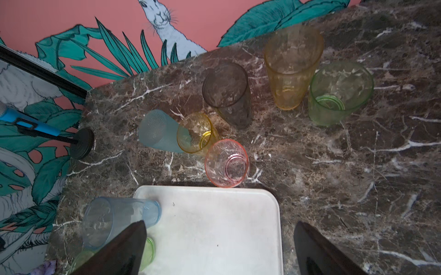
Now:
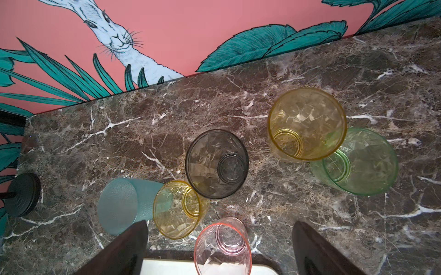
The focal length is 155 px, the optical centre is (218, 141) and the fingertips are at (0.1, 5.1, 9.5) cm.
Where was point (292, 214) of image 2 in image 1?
[290, 151]
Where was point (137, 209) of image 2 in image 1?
[166, 132]
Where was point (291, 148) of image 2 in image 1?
[292, 99]
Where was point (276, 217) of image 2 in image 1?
[276, 154]
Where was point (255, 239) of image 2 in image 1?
[256, 172]
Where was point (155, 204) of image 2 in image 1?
[178, 130]
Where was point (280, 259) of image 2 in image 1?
[277, 187]
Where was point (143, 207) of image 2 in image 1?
[170, 132]
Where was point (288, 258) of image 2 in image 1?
[284, 186]
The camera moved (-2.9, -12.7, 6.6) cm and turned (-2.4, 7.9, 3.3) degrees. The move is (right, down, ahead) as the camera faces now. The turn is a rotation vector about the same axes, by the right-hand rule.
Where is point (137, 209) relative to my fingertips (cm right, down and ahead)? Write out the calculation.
Same point in image 1: (166, 132)
Lens distortion: small
Without the rotation = (166, 132) rotated by (2.4, -7.9, -3.3) degrees = (140, 129)
Parallax in y = 129 - 209 = -80 px
Pixels from centre = 129 - 141 = -12 px
Depth = (focal length * move down - pixels from centre * move ahead) / parallax = (155 * (-12.7) - (-12) * 6.6) / (-80) = (-1968.5 - (-79.2)) / (-80) = -1889.3 / (-80) = 23.6 cm
Right of the camera ≈ -12.3 cm
Down from the camera ≈ 9.7 cm
Offset = (right, down, depth) - fingertips = (-12.3, 9.7, 23.6) - (0.1, 5.1, 9.5) = (-12.4, 4.6, 14.1) cm
Would the fingertips close on that exact spot? no
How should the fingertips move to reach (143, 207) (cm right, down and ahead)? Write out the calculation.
Same point in image 1: (170, 132)
Lens distortion: small
Without the rotation = (170, 132) rotated by (2.4, -7.9, -3.3) degrees = (145, 128)
Parallax in y = 128 - 207 = -79 px
Pixels from centre = 128 - 141 = -13 px
Depth = (focal length * move down - pixels from centre * move ahead) / parallax = (155 * (-12.7) - (-13) * 6.6) / (-79) = (-1968.5 - (-85.8)) / (-79) = -1882.7 / (-79) = 23.8 cm
Right of the camera ≈ -11.6 cm
Down from the camera ≈ 9.5 cm
Offset = (right, down, depth) - fingertips = (-11.6, 9.5, 23.8) - (0.1, 5.1, 9.5) = (-11.7, 4.4, 14.3) cm
Would the fingertips close on that exact spot? no
